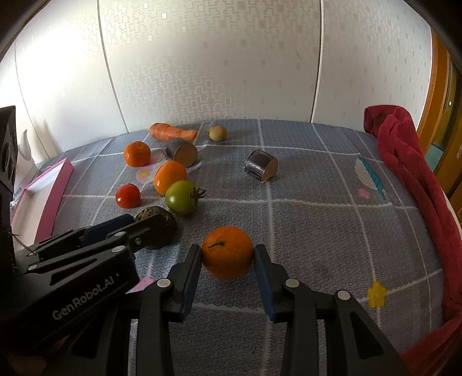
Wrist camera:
Q1. Which sits closer to the camera, the small yellowish fruit seen at (217, 133) or the green tomato seen at (182, 196), in this frame?
A1. The green tomato is closer to the camera.

Q2. Set the gripper width for the green tomato seen at (182, 196): how wide is it?
A2. It's about 3.3 cm across.

Q3. If I'm looking through this camera, how far away is the red tomato seen at (127, 195)?
A3. Roughly 17.7 cm.

Q4. Estimate depth: the carrot seen at (161, 131).
A4. Looks like 26.6 cm.

